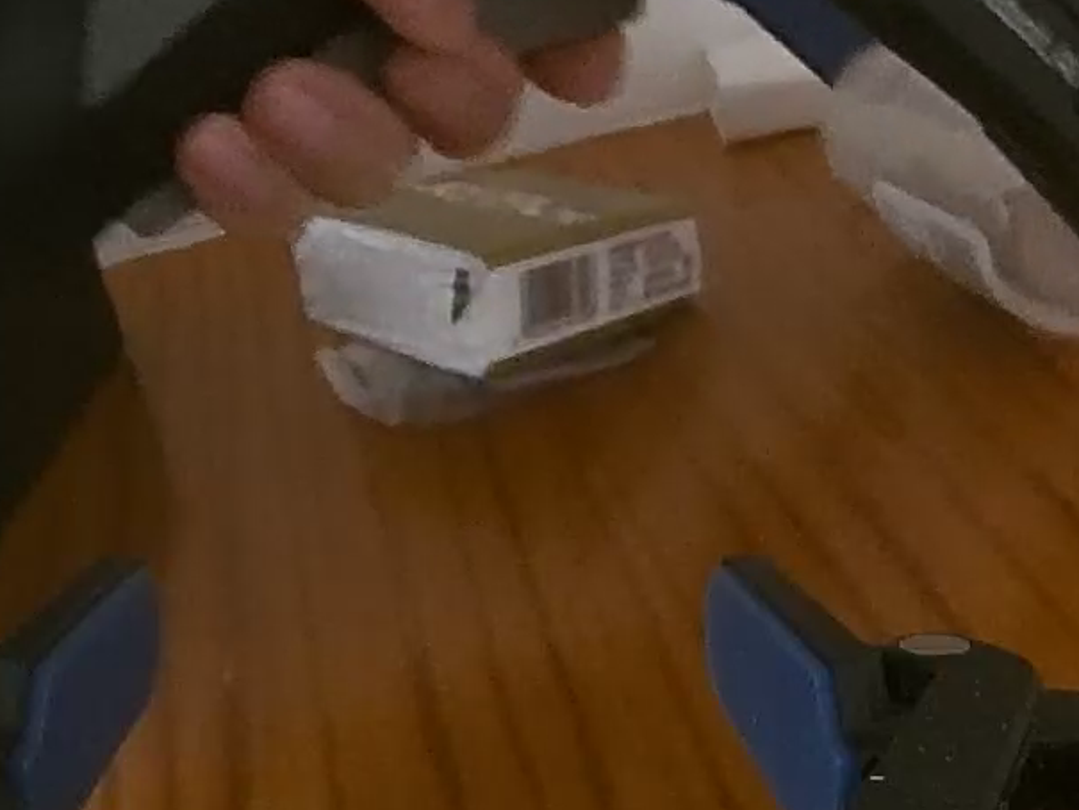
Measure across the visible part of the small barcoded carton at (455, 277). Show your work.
Physical size ≈ 8.8 cm
Edge pixels: (296, 284), (704, 267)
Size in pixels = √((704 - 296)² + (284 - 267)²) = 408 px
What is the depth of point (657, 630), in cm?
21.7
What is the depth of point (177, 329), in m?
0.368
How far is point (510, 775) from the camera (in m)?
0.193
